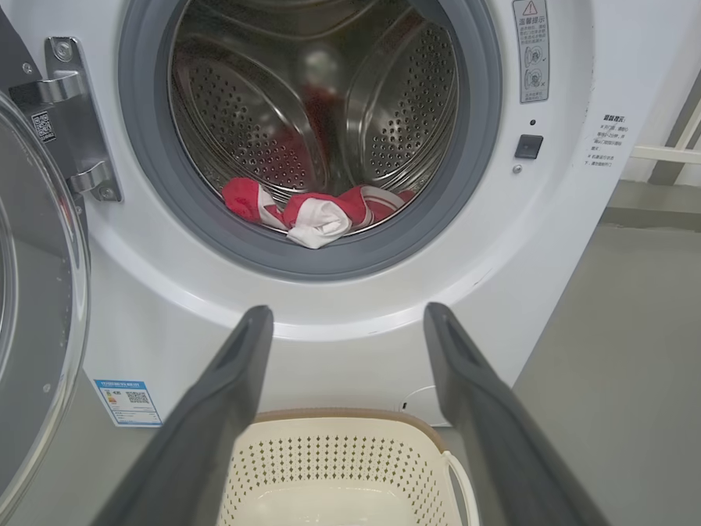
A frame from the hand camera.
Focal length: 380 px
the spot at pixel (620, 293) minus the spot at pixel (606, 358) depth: 0.169 m.
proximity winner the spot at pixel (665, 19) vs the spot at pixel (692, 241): The spot at pixel (665, 19).
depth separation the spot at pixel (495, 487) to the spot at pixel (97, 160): 0.260 m.
